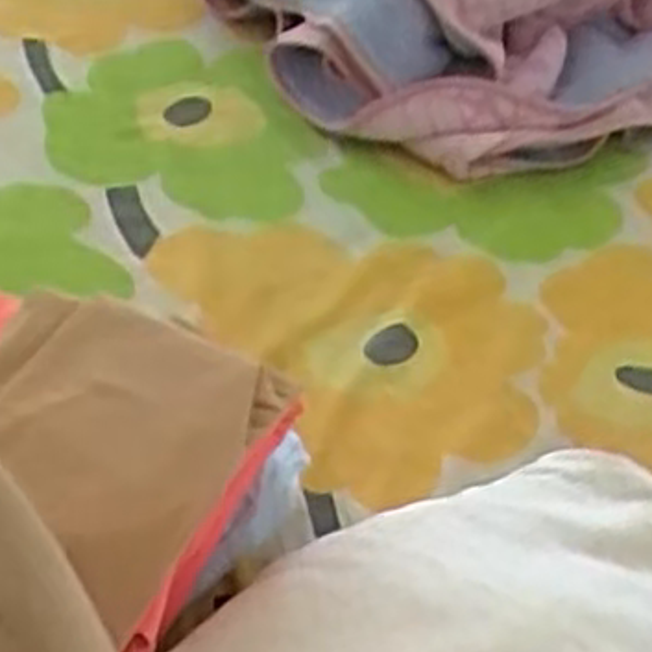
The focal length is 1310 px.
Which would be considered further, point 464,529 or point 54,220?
point 54,220

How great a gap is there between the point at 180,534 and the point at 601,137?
25.44 inches

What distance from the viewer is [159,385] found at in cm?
68.0

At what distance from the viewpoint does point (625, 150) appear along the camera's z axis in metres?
1.145

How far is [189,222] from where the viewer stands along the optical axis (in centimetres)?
107.2

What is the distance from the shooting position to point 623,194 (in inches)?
44.15

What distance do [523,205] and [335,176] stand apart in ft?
0.524

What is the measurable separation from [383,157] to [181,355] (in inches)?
18.69

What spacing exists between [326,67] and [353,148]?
8.1 cm

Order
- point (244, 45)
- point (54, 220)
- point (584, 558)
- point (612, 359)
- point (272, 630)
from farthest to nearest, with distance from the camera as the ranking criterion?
point (244, 45), point (54, 220), point (612, 359), point (584, 558), point (272, 630)

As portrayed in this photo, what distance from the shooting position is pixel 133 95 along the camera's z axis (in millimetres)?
1196

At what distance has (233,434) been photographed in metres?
0.671

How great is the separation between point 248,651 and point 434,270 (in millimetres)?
460

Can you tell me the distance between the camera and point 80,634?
57.9cm

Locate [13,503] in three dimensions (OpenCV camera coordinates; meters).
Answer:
(-0.146, 0.082, 0.606)

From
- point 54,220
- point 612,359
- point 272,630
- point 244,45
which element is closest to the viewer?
point 272,630

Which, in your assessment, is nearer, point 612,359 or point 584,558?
point 584,558

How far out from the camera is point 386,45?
113.6 cm

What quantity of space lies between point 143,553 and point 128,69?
0.708 meters

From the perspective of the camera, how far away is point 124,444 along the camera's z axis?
25.99 inches

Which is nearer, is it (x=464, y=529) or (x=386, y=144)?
(x=464, y=529)

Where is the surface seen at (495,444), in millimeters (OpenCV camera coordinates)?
(112, 78, 863)

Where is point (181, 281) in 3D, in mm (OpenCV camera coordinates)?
(-110, -33, 1003)
